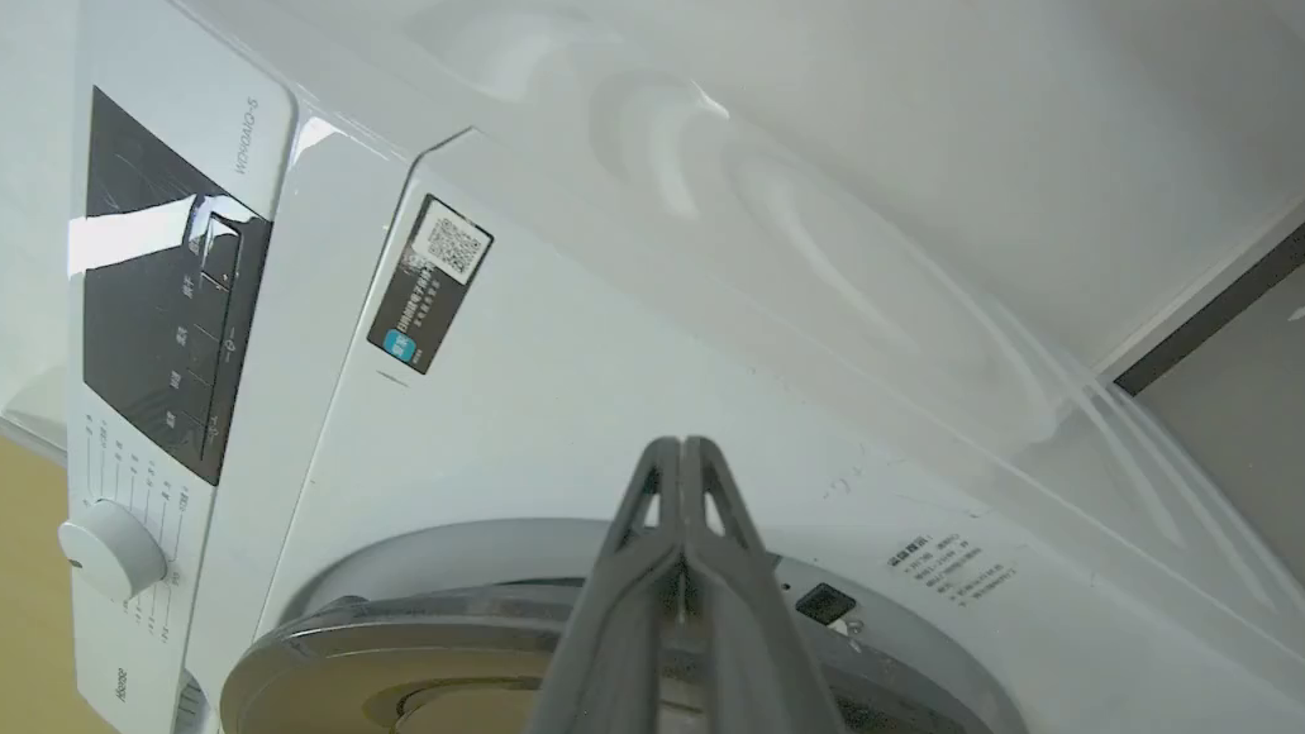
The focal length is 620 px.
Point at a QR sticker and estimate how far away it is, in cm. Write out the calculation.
Location: (429, 284)
Endpoints: (396, 268), (462, 301)
Span in pixels = √((462 − 396)² + (301 − 268)²) = 74 px
Actual span ≈ 2.6 cm
Depth = focal length × actual span / span in pixels = 620 × 2.6 / 74 = 21.8 cm
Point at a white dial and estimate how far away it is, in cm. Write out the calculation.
Location: (110, 551)
Endpoints: (82, 511), (143, 588)
Span in pixels = √((143 − 82)² + (588 − 511)²) = 98 px
Actual span ≈ 5.2 cm
Depth = focal length × actual span / span in pixels = 620 × 5.2 / 98 = 32.9 cm
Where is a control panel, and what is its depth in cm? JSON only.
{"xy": [170, 311], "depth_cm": 24.9}
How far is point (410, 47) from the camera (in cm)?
26.0
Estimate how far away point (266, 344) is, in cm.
24.5
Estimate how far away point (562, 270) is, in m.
0.207
